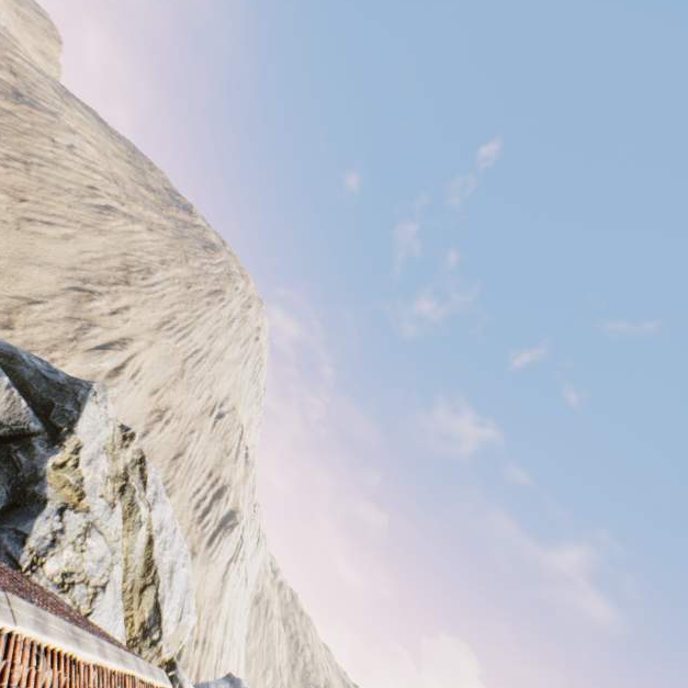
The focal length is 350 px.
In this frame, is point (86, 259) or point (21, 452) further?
point (86, 259)

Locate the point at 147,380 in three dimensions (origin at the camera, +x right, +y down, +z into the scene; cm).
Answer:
(-2169, 393, 3806)

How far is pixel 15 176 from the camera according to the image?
31.8 metres

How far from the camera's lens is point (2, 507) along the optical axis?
1069 centimetres

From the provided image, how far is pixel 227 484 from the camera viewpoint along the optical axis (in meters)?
46.2

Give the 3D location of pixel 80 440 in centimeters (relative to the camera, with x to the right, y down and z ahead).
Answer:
(-1026, 372, 1347)

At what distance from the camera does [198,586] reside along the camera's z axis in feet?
111

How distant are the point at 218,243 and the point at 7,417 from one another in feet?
237

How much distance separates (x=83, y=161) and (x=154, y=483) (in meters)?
45.2

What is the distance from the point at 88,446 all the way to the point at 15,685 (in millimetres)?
12148

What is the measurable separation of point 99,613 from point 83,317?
28.1 m

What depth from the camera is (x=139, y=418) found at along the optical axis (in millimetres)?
34993

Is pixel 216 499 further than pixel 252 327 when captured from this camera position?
No

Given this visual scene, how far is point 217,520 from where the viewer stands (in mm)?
40187

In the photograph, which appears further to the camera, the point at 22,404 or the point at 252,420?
the point at 252,420

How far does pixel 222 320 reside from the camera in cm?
6073

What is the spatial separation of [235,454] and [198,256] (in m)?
34.5

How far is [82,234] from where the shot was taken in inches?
1443

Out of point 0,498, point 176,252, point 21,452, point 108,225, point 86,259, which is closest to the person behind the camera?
point 0,498

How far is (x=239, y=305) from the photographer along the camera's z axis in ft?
232

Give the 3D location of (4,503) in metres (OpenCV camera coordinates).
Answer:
(-10.57, 4.91, 10.79)

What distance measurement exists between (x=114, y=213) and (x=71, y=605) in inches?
1779

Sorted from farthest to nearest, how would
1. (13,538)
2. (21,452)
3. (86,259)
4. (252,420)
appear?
(252,420)
(86,259)
(21,452)
(13,538)
